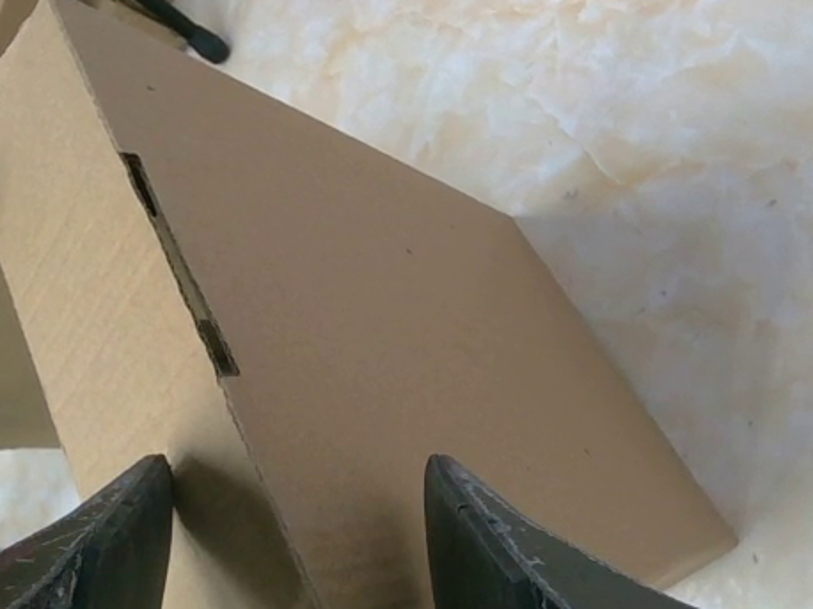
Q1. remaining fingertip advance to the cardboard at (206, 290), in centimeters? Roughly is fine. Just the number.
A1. 3

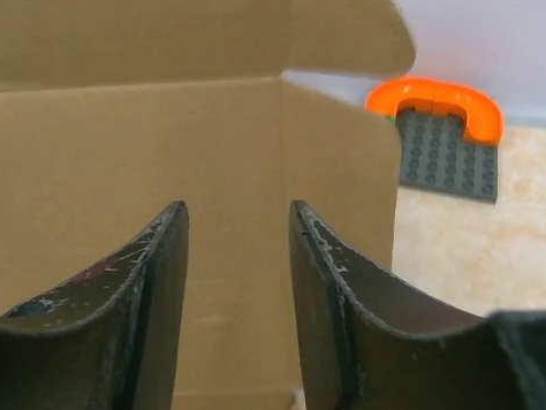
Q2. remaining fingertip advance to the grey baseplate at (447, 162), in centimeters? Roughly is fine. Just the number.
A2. 20

